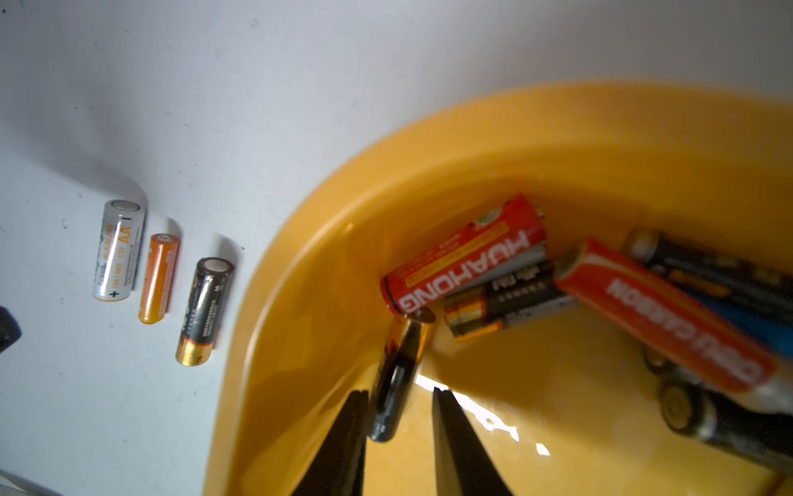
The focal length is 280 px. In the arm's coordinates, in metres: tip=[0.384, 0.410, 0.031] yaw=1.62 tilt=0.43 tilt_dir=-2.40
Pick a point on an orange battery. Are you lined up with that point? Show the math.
Orange battery: at (163, 245)
Where the gripper would land: (399, 399)
Error right in the image ≈ -0.114 m
Error up in the image ≈ 0.047 m
Image right, in the arm's axes = (cos(yaw), sin(yaw)) = (cos(1.62), sin(1.62)) = (-0.049, 0.999)
Image up, in the arm's axes = (-sin(yaw), cos(yaw)) = (-0.999, -0.049)
Move = error right * image right + error up * image up = -0.114 * (-0.049, 0.999) + 0.047 * (-0.999, -0.049) = (-0.041, -0.116) m
Target = tip + move = (0.384, 0.410) + (-0.041, -0.116) = (0.343, 0.294) m
Length of the move = sqrt((-0.041)^2 + (-0.116)^2) = 0.123 m
Lined up (within 0.02 m)? 0.123 >= 0.02, so no
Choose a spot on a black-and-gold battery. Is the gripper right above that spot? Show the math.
Black-and-gold battery: at (213, 269)
Where the gripper would land: (399, 399)
Error right in the image ≈ -0.085 m
Error up in the image ≈ 0.037 m
Image right, in the arm's axes = (cos(yaw), sin(yaw)) = (cos(1.62), sin(1.62)) = (-0.049, 0.999)
Image up, in the arm's axes = (-sin(yaw), cos(yaw)) = (-0.999, -0.049)
Move = error right * image right + error up * image up = -0.085 * (-0.049, 0.999) + 0.037 * (-0.999, -0.049) = (-0.033, -0.087) m
Target = tip + move = (0.384, 0.410) + (-0.033, -0.087) = (0.351, 0.323) m
Length of the move = sqrt((-0.033)^2 + (-0.087)^2) = 0.093 m
Lined up (within 0.02 m)? 0.093 >= 0.02, so no
